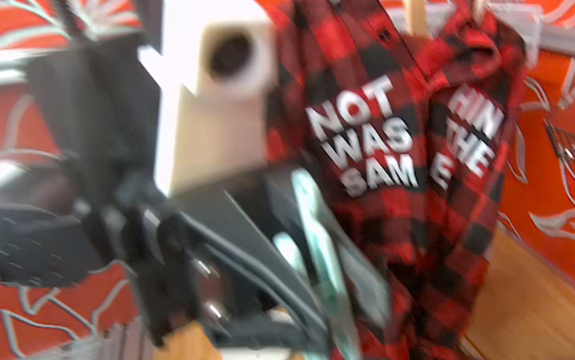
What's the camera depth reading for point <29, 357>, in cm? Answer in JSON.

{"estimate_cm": 76.8}

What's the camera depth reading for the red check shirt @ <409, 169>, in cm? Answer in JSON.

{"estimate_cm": 47.6}

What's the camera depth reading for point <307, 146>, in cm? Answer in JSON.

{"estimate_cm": 49.0}

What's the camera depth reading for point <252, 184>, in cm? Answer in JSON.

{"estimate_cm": 19.8}

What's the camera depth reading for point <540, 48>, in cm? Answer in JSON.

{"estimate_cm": 63.7}

